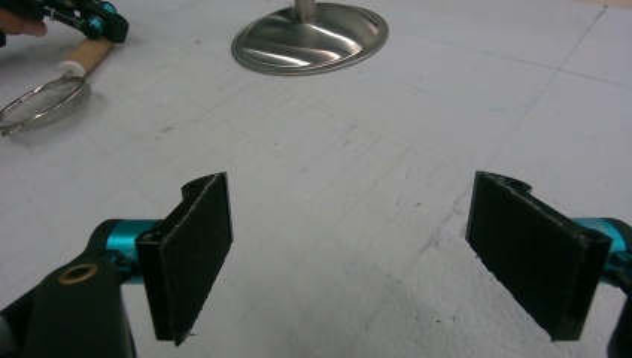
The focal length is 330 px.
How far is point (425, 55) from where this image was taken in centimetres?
25.9

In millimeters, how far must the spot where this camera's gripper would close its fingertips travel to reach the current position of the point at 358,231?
46

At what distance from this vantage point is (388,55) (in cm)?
26.5

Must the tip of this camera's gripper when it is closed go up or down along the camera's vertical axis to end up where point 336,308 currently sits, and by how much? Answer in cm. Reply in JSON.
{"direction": "down", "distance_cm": 4.5}

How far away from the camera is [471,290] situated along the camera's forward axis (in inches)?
5.04

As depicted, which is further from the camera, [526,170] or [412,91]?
[412,91]

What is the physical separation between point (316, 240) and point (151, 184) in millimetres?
107

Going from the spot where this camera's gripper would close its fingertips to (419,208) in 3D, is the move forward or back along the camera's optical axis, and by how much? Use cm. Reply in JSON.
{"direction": "forward", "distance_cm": 4.5}

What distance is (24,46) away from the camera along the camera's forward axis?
0.369 m

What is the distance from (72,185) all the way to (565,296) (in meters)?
0.239

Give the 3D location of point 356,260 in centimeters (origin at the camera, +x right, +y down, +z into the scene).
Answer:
(1.8, 3.6, 14.2)

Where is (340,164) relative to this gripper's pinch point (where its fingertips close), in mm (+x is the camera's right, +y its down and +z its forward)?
(5, -14, 72)

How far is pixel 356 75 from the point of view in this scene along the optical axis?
9.82 inches

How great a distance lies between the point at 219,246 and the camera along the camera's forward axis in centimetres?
8.7

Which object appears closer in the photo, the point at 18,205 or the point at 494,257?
the point at 494,257

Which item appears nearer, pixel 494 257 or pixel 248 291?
pixel 494 257

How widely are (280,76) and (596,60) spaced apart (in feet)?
0.753

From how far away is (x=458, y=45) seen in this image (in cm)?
26.4

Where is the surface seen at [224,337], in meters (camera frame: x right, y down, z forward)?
(-0.035, 0.062, 0.125)

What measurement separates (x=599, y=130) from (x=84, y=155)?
31.7cm

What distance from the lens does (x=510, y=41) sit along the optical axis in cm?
26.2

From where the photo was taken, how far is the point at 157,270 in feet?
0.204

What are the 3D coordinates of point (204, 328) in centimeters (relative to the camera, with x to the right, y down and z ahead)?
(-4.4, 6.0, 12.8)

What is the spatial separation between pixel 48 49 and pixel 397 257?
1.422 feet

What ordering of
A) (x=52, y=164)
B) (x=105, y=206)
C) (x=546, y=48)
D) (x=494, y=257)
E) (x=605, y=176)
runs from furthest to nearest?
(x=546, y=48), (x=52, y=164), (x=105, y=206), (x=605, y=176), (x=494, y=257)

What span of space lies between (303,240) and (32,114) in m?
0.261

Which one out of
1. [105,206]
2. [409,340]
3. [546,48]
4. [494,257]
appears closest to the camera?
[494,257]
